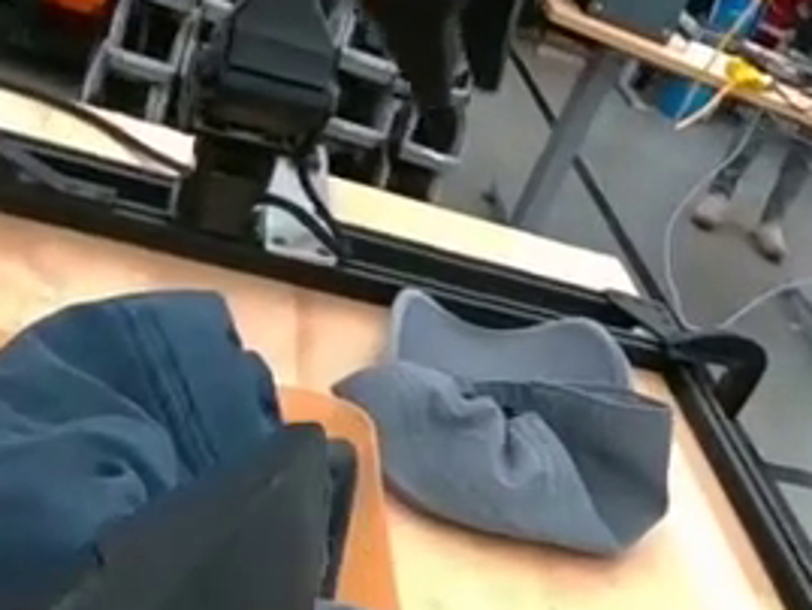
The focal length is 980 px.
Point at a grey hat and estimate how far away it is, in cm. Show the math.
Location: (526, 442)
Edge pixels: (336, 387), (668, 453)
Apparent span = sqrt((668 - 336)^2 + (453 - 387)^2) = 338 px
True span ≈ 19.7 cm
Distance = focal length * true span / apparent span = 980 * 19.7 / 338 = 57.1 cm
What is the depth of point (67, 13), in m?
2.519
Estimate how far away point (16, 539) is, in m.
0.297
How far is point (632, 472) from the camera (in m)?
0.574
